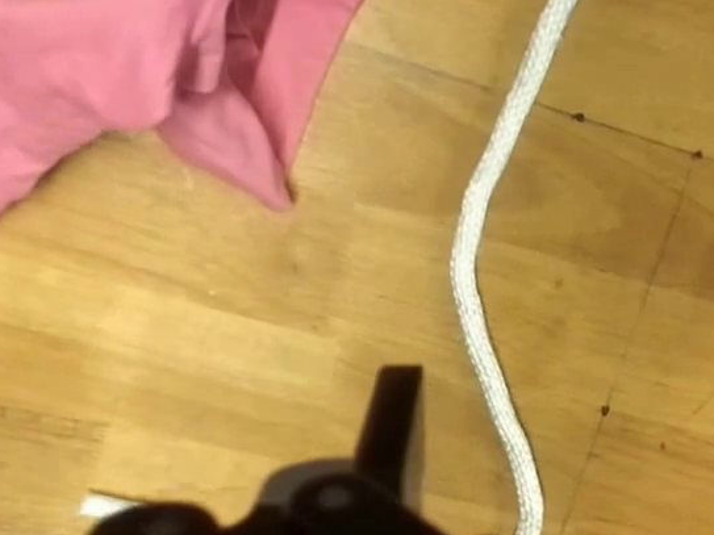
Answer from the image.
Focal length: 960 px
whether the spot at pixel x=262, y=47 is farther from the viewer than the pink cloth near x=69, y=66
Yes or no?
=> yes
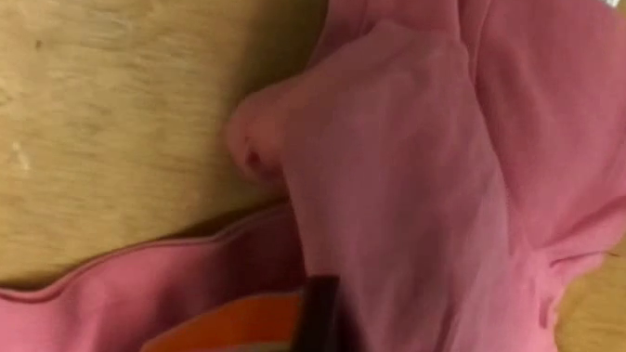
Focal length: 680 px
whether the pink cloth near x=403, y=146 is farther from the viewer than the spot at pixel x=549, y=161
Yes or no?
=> no
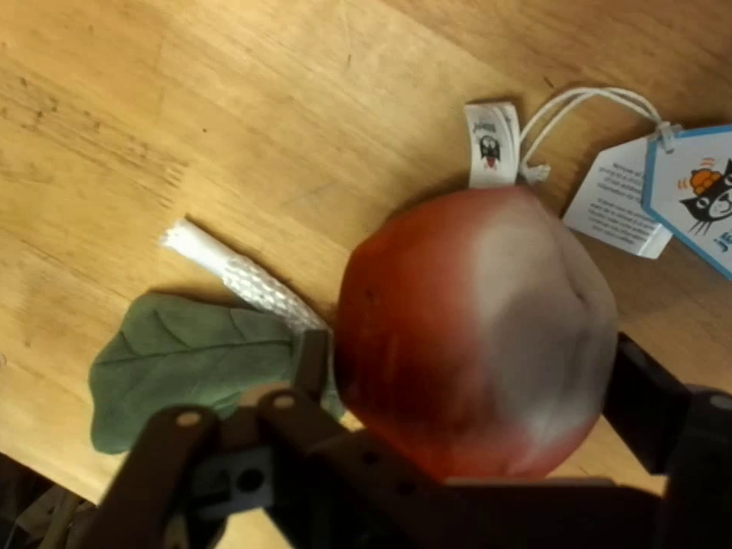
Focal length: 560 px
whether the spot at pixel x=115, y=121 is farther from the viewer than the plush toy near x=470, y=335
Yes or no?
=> yes
